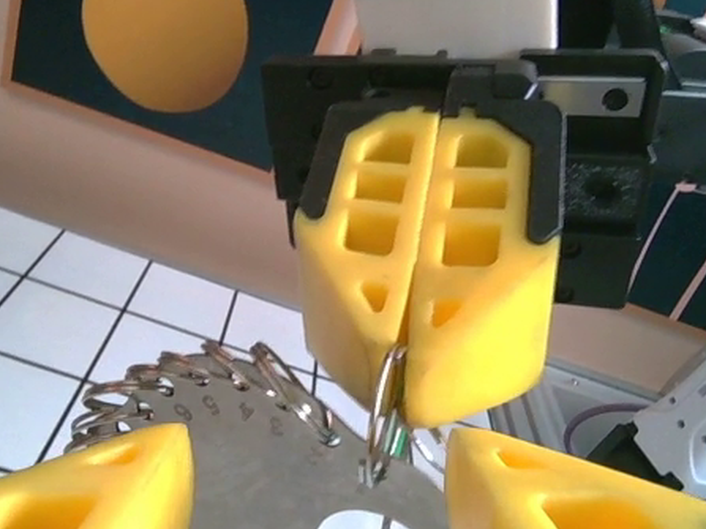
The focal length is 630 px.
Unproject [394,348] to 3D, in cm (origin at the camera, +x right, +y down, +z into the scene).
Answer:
(0.7, 1.4, 10.7)

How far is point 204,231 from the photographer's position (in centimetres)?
75.9

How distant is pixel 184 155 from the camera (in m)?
0.707

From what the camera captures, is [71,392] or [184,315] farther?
[184,315]

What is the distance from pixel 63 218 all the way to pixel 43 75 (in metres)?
0.177

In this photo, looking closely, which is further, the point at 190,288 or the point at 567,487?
the point at 190,288

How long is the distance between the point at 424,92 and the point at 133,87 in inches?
23.45

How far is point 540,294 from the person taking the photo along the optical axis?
116 mm

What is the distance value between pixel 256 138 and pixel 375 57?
560mm

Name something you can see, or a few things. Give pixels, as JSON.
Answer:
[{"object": "keyring", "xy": [226, 363]}]

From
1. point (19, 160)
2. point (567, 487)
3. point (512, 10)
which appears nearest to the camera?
point (567, 487)

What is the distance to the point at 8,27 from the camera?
631mm

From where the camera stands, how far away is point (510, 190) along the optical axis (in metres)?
0.124

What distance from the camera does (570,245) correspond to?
17.3cm

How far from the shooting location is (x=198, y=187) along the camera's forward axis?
0.727 meters

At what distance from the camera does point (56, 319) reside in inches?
21.93

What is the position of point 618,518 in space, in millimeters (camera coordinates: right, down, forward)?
(30, 29, 75)

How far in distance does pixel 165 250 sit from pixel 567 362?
542 millimetres
